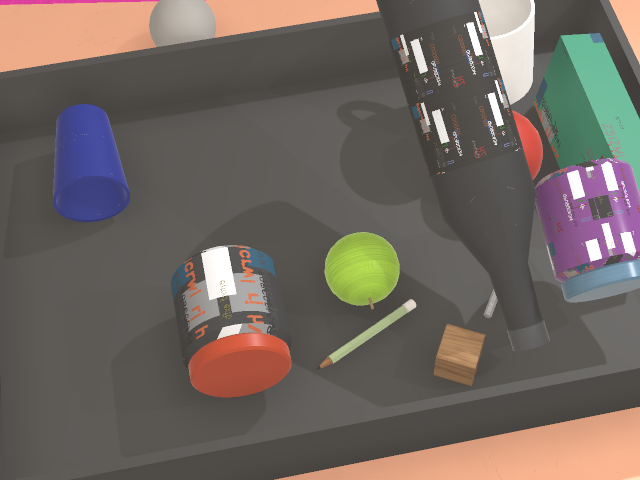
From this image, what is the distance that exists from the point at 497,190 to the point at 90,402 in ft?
1.20

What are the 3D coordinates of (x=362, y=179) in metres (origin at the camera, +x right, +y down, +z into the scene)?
(0.039, -0.055, 1.054)

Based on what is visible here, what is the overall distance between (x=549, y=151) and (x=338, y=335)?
27.5cm

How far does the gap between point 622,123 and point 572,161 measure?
68 mm

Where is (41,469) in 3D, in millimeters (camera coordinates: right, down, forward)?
(-218, 180, 904)

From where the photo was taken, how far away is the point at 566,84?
102.0cm

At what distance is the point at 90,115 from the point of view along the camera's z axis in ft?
3.37

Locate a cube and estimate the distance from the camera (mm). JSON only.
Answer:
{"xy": [459, 354], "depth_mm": 918}

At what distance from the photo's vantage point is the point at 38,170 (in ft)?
3.50

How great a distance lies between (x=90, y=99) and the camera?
1078mm

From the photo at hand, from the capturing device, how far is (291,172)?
1.06 metres

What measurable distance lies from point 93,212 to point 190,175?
0.310ft

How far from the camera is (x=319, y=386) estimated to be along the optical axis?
3.083 feet

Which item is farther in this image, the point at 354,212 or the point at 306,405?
the point at 354,212

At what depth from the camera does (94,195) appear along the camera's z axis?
1.04m

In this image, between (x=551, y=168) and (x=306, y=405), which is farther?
(x=551, y=168)

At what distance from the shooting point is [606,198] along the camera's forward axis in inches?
34.37

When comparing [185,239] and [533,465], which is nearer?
[533,465]
